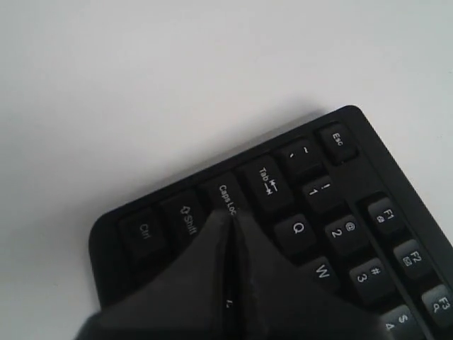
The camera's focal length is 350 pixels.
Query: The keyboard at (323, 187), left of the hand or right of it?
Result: Right
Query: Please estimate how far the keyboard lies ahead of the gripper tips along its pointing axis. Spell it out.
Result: Four centimetres
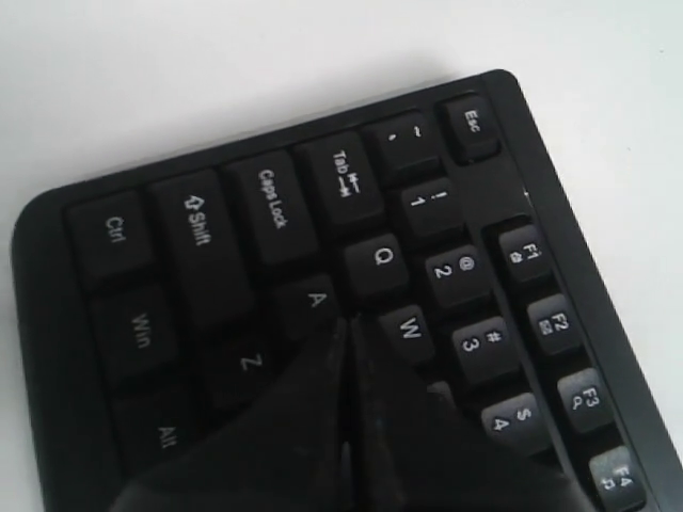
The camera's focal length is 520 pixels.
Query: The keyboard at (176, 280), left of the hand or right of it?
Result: Left
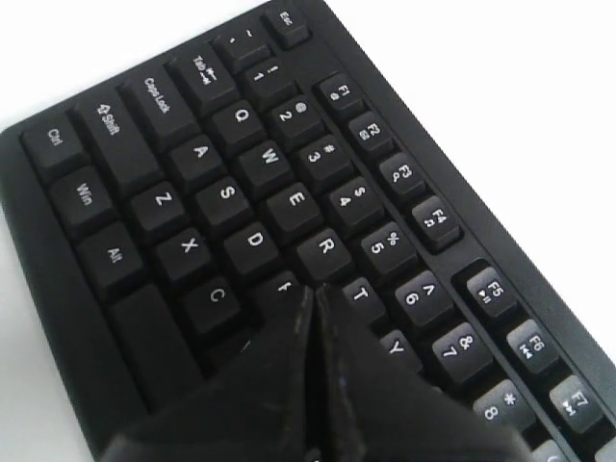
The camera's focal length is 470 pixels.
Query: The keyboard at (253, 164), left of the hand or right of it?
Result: Left
